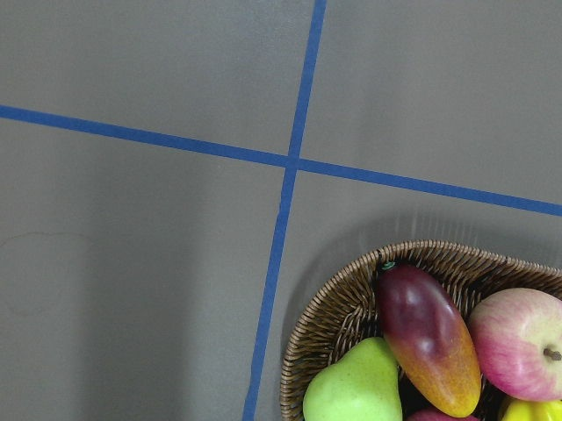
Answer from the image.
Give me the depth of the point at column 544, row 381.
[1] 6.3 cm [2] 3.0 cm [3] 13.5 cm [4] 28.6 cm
4
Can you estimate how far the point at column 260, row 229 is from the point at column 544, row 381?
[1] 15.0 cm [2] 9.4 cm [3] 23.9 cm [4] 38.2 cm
3
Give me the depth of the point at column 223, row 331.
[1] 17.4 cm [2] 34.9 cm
2
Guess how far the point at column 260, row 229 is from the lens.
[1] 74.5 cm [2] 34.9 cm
2
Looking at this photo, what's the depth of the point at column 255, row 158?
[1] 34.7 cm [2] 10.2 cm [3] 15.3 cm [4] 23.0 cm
1
